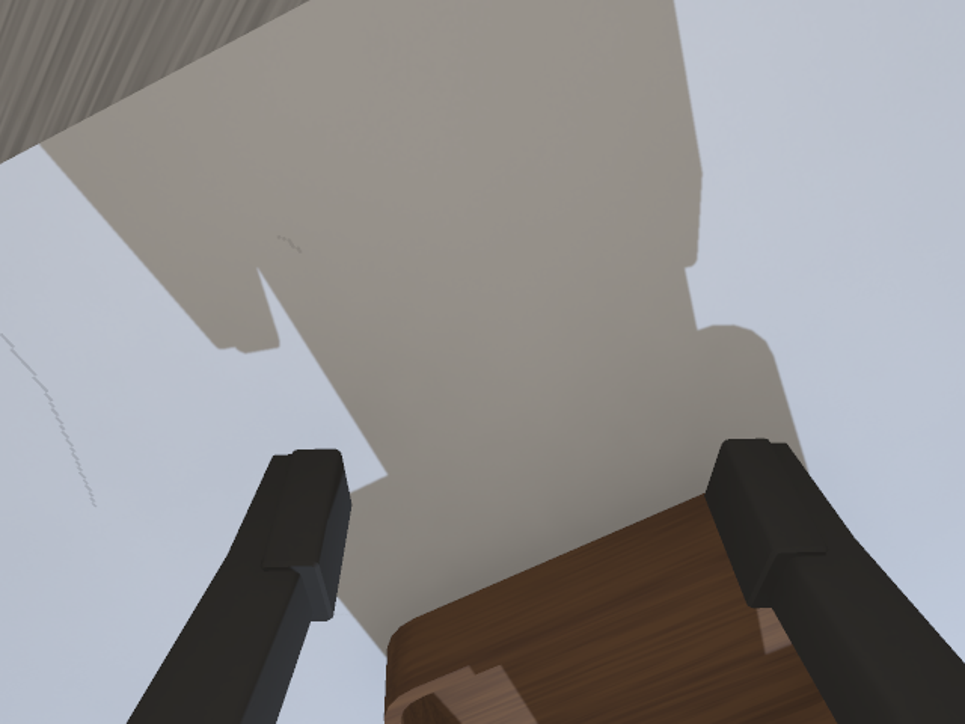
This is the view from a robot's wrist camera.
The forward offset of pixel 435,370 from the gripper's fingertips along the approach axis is 0.6in.
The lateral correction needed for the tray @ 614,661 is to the right.
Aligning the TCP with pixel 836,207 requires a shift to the right.
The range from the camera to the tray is 5.8in.
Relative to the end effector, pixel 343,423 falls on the left.
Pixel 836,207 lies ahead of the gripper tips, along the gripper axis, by 1.0in.
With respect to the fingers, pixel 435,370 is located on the left.
